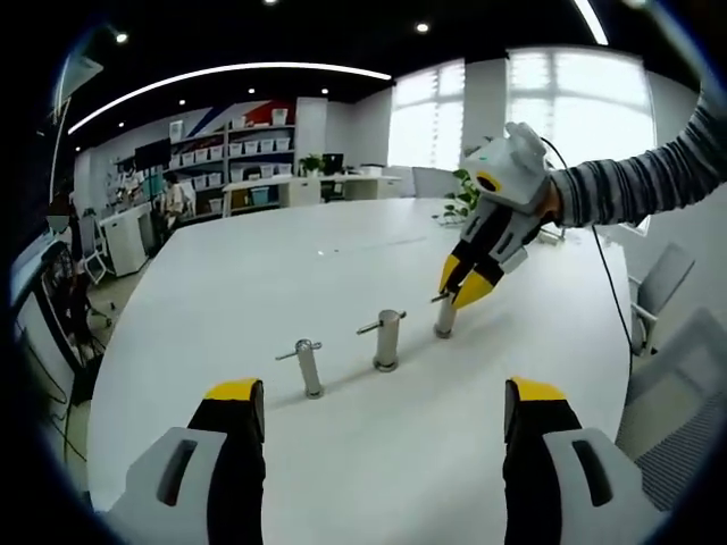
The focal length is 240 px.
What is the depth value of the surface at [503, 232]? Measured from the camera, the surface at [503, 232] is 241 millimeters away.
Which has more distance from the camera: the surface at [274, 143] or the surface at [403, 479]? Of the surface at [403, 479] and the surface at [274, 143], the more remote from the camera is the surface at [274, 143].
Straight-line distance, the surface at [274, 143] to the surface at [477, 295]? The distance from the surface at [274, 143] to the surface at [477, 295] is 5272 millimeters.
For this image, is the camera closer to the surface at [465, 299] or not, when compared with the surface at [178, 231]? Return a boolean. true
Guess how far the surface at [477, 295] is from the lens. In camera coordinates, the surface at [477, 295] has a depth of 238 millimeters.
